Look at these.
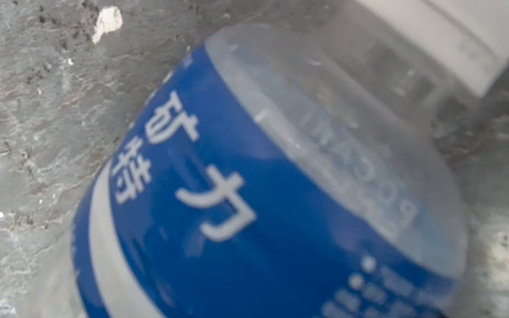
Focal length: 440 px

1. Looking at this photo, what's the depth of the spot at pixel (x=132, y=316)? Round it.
Roughly 0.07 m
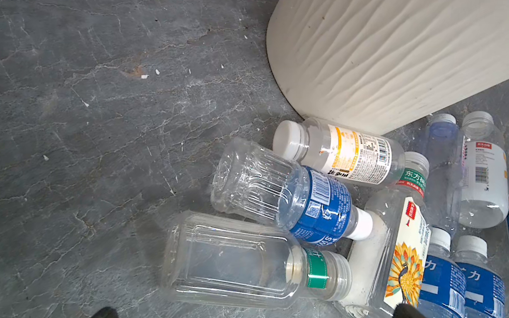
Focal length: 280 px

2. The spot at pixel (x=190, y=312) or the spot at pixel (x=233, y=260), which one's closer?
The spot at pixel (x=233, y=260)
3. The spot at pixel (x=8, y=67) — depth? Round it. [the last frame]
Roughly 0.23 m
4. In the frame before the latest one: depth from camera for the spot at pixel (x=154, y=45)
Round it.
Roughly 0.13 m
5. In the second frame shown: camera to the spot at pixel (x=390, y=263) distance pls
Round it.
Roughly 0.25 m
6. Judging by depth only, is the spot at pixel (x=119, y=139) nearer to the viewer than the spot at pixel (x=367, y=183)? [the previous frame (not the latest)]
No
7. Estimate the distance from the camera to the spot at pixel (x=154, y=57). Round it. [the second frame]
Roughly 0.29 m
